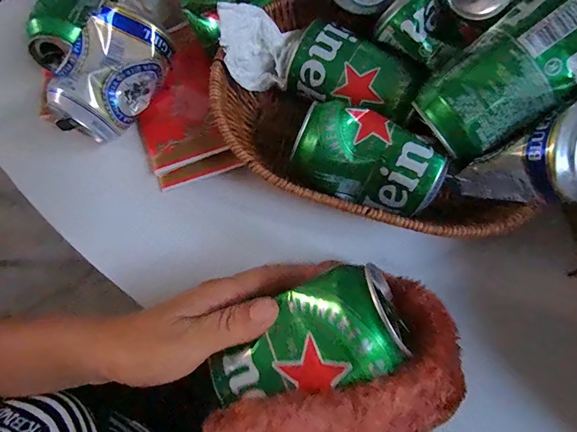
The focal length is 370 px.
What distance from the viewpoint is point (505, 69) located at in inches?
8.83

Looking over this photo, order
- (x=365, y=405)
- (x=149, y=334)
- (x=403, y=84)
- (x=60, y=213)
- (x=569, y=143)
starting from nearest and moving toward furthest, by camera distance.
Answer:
(x=365, y=405)
(x=149, y=334)
(x=569, y=143)
(x=403, y=84)
(x=60, y=213)

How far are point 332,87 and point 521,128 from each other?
5.38 inches

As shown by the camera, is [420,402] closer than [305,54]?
Yes

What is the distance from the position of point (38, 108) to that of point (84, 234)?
12.4cm

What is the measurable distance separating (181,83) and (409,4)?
0.659 feet

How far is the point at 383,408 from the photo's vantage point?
0.177m

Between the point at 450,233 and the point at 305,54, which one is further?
the point at 305,54

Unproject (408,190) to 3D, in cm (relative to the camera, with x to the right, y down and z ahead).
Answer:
(8.7, -1.9, 26.9)

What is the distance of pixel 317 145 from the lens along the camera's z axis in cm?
26.8

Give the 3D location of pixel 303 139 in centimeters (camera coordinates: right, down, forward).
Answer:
(1.0, -5.6, 27.1)

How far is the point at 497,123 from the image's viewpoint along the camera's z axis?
0.781 feet

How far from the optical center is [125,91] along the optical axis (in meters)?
0.303

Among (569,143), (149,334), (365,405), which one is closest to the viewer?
(365,405)

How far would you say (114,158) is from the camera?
0.331 metres

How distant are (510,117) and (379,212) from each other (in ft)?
0.324

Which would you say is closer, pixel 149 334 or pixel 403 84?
pixel 149 334

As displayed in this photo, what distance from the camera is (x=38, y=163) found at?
1.090 feet

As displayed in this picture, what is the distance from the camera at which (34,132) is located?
32.9 cm

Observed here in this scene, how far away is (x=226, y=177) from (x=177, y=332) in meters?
0.160

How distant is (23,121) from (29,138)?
15 mm

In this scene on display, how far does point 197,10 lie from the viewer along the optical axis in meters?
0.307

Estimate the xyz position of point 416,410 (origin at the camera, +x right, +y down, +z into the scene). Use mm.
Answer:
(64, 98, 184)
